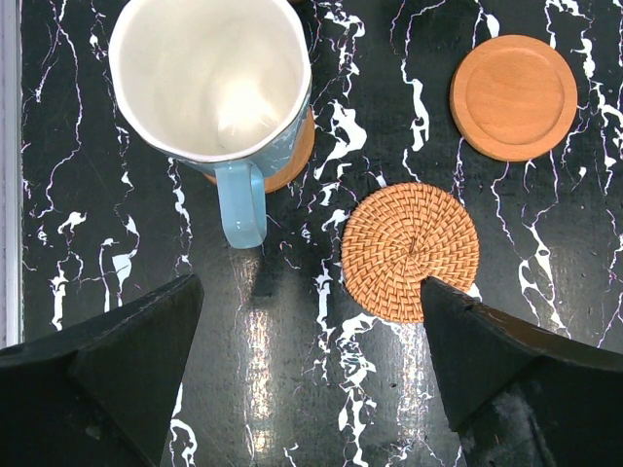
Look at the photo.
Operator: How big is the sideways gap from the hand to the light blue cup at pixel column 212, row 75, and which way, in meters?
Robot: Roughly 0.060 meters to the left.
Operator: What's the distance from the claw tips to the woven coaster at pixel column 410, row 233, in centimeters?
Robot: The fingertips are 13.8 centimeters from the woven coaster at pixel column 410, row 233.
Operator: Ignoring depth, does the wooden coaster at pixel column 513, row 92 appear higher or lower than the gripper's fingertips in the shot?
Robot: The wooden coaster at pixel column 513, row 92 is higher in the shot.
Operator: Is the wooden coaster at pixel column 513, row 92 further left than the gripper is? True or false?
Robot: False
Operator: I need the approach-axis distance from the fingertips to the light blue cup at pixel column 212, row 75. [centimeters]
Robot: Roughly 14.2 centimeters ahead of the tips.
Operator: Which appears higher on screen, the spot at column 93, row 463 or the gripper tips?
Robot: The gripper tips are higher in the photo.
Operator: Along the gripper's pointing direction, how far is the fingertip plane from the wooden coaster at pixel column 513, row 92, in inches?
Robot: The wooden coaster at pixel column 513, row 92: 6.7 inches.
